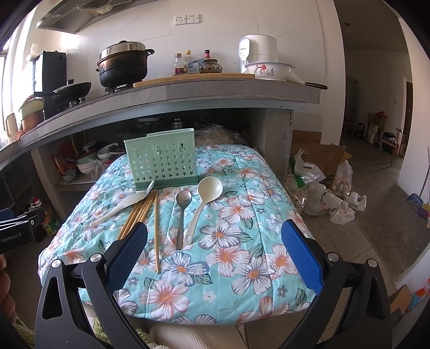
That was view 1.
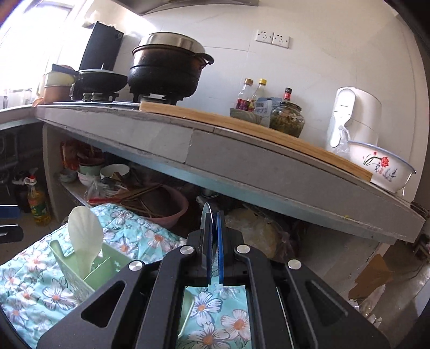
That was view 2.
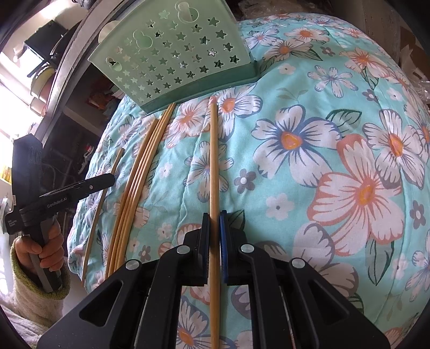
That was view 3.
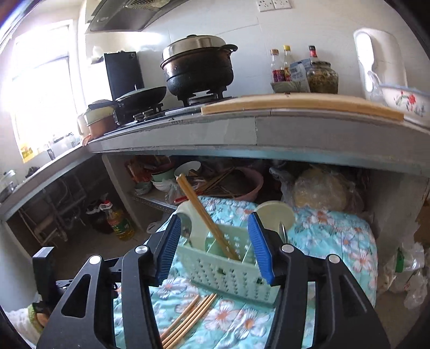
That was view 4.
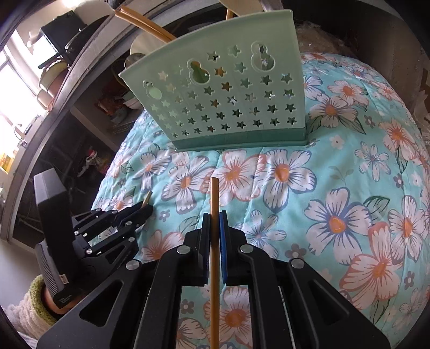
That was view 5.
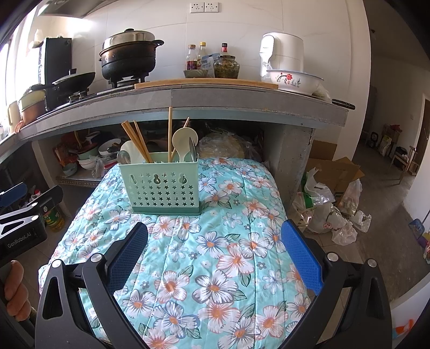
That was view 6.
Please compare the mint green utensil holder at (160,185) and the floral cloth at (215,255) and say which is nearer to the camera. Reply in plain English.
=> The floral cloth, I think.
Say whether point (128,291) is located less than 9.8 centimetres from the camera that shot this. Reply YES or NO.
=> NO.
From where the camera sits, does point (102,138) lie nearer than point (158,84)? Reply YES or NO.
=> NO.
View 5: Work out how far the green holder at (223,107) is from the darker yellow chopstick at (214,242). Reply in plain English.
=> About 12.7 centimetres.
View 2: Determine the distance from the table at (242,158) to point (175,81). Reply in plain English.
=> My estimate is 39.0 centimetres.
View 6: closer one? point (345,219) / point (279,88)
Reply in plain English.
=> Point (279,88) is closer.
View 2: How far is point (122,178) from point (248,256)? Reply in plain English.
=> approx 64.1 centimetres
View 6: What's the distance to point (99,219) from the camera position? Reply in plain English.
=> About 35.6 centimetres.
